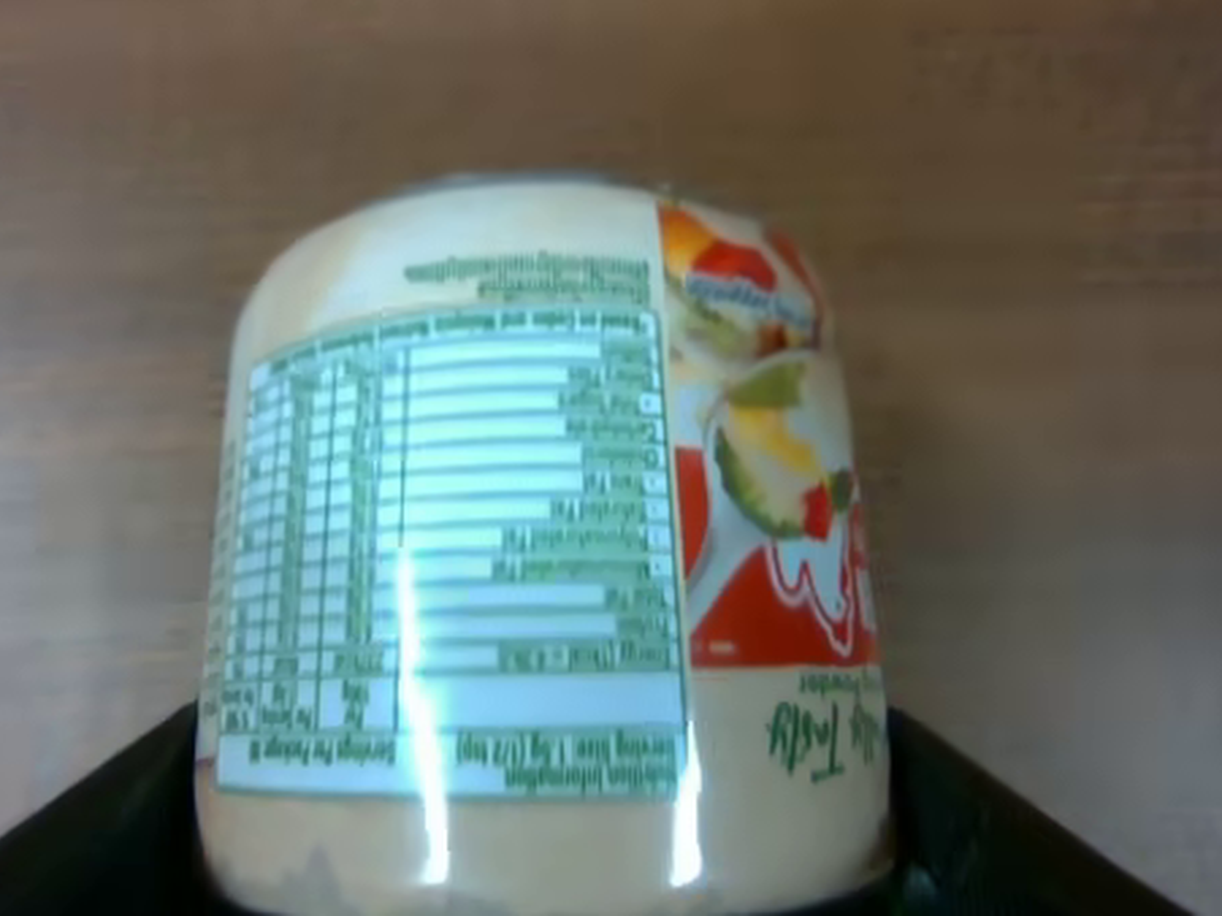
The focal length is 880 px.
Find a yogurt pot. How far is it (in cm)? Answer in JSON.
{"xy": [545, 700], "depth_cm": 6.6}
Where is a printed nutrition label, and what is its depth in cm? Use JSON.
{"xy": [443, 594], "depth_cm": 6.8}
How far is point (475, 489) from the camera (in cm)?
7.0
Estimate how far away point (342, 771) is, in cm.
6.6
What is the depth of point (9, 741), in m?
0.128
